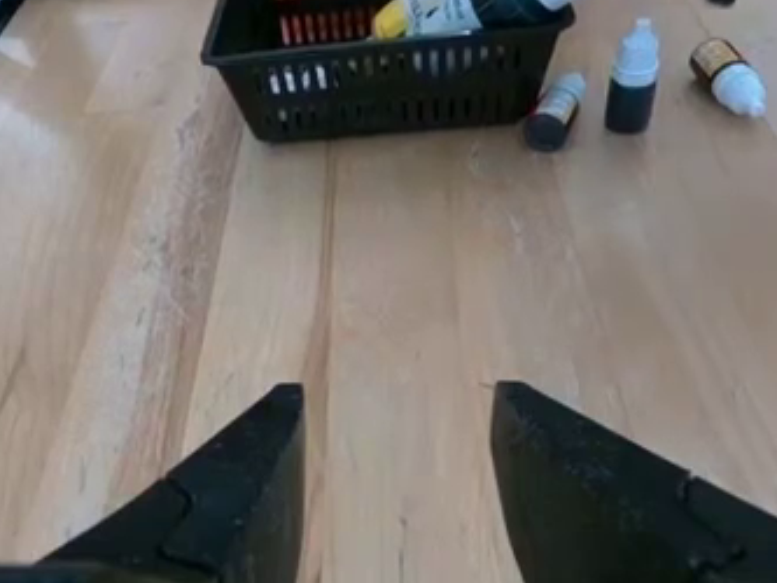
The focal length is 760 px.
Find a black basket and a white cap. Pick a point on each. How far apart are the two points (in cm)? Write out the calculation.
Black basket: at (323, 82), depth ≈ 33.4 cm
White cap: at (633, 71), depth ≈ 31.3 cm
Difference in the image plane ≈ 12.9 cm
Depth difference = 33.4 - 31.3 = 2.1 cm
Straight-line distance = √(difference in the image plane² + depth difference²) = √(12.9² + 2.1²) = 13.1 cm
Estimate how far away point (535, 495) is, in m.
0.089
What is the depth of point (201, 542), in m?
0.062
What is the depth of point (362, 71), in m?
0.327
